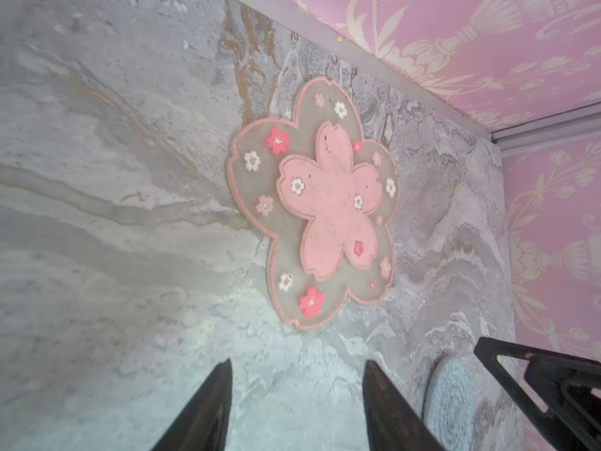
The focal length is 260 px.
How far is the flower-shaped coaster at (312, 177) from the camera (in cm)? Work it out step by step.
Physical size ≈ 12.1 cm
Edge pixels: (292, 121), (358, 300)
Size in the image = √((358 - 292)² + (300 - 121)²) = 191 px
Distance = focal length × physical size / size in the image = 260 × 12.1 / 191 = 16.5 cm
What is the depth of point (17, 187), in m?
0.086
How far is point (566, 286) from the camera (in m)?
0.426
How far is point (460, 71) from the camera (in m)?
0.283
